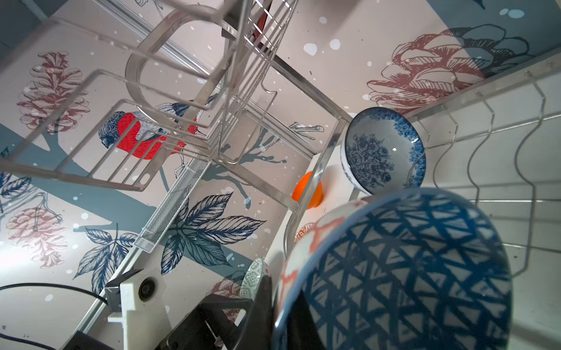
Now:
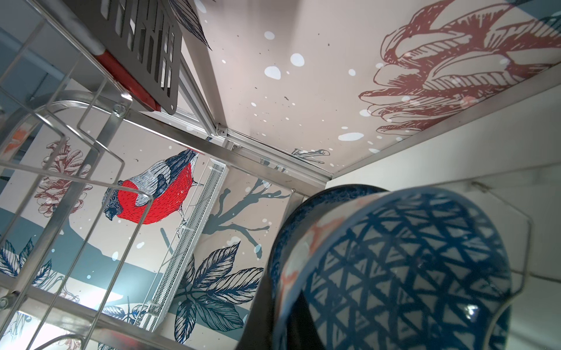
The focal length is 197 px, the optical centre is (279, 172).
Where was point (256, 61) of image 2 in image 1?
[301, 36]
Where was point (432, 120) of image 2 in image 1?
[407, 109]
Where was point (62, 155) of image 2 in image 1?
[57, 69]
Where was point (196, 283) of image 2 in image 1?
[188, 221]
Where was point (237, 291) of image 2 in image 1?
[224, 233]
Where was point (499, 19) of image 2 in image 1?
[456, 53]
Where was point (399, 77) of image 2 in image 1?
[398, 74]
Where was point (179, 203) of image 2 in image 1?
[181, 147]
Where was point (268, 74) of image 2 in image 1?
[306, 49]
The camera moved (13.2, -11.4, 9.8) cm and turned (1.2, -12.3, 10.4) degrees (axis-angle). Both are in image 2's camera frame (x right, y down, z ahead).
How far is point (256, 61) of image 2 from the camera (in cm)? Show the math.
In image 1: (301, 36)
Lens distortion: small, but non-square pixels can throw off triangulation
Depth by eye ≈ 33.6 cm
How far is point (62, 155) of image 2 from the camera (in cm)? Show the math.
In image 1: (57, 69)
Lens distortion: small, but non-square pixels can throw off triangulation
Depth by eye ≈ 63.7 cm
